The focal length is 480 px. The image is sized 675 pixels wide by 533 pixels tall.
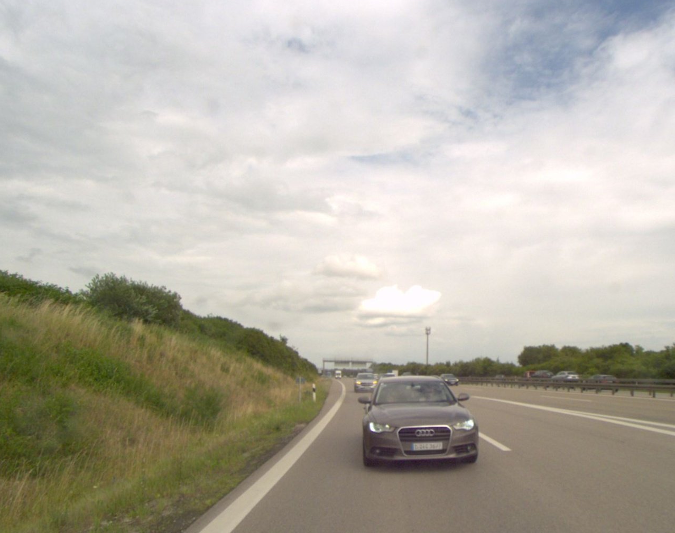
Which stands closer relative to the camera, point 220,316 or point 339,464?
point 339,464

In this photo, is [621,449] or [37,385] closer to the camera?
[621,449]

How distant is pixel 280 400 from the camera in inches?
1201

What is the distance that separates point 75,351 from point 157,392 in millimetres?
2853

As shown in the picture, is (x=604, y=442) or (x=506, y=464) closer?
(x=506, y=464)

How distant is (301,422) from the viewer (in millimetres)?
15700

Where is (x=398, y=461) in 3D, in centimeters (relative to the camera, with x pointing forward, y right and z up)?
(656, 89, -281)

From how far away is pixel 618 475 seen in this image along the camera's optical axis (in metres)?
6.42

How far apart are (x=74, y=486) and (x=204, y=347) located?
26.7m

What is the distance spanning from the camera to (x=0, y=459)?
801 cm

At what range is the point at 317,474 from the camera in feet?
24.5

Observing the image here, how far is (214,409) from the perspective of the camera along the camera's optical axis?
52.3 ft

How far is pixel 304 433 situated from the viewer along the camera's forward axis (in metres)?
12.8

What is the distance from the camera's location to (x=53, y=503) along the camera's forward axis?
724 cm

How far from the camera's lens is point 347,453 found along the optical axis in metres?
9.35

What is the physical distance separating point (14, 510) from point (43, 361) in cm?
820

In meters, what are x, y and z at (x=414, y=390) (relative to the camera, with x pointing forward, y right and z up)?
(8.96, 1.52, -2.36)

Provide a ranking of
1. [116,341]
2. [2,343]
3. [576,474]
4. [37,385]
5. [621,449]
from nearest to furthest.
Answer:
1. [576,474]
2. [621,449]
3. [37,385]
4. [2,343]
5. [116,341]

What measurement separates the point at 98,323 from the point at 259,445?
47.0ft

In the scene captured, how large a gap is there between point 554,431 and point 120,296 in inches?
1676

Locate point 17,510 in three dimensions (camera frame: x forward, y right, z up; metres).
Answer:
(6.76, -4.44, -3.41)

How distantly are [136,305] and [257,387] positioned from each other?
20.8 meters

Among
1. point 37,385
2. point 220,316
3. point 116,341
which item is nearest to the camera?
point 37,385
